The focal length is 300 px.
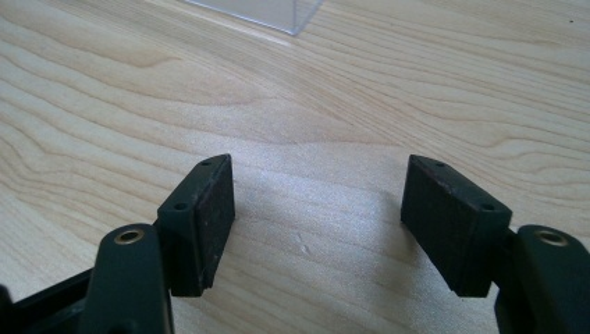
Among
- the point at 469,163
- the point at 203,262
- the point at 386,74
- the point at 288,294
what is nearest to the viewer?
the point at 203,262

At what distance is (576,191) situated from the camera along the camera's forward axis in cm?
11.2

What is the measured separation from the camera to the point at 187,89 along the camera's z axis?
0.447ft

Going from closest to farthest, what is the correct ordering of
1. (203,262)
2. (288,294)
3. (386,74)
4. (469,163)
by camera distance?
(203,262)
(288,294)
(469,163)
(386,74)

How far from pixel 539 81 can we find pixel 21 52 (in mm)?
249

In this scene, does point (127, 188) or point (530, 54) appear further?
point (530, 54)

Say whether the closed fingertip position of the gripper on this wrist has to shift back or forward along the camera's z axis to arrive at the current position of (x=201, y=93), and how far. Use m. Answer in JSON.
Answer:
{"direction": "forward", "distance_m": 0.023}

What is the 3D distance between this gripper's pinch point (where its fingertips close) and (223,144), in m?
0.042

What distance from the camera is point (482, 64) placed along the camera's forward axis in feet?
0.475

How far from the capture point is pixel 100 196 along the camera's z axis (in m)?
0.111

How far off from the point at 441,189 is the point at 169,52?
0.450 feet

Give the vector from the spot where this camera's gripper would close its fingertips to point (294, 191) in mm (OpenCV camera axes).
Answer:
(-9, 3, 0)

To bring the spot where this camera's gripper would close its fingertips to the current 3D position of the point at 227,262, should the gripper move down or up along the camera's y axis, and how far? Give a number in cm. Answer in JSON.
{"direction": "down", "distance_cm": 2.5}

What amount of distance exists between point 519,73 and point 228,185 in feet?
0.477

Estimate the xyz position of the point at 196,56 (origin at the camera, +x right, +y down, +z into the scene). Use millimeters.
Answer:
(-47, -54, 147)

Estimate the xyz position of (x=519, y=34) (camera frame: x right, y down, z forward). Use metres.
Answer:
(0.117, -0.069, 0.155)

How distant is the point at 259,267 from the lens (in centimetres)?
9.9

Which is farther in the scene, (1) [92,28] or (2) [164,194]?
(1) [92,28]

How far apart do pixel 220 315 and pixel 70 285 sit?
0.147 ft

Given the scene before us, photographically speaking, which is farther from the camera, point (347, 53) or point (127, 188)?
point (347, 53)

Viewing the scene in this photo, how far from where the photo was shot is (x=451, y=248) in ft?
0.234

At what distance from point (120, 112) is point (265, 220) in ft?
0.266

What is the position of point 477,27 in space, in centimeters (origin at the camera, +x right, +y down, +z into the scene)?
(9.7, -7.4, 15.8)

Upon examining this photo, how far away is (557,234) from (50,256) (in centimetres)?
14.3

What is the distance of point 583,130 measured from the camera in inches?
4.95

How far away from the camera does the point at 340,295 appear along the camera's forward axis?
9.5cm

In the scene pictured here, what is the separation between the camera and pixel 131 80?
0.139 meters
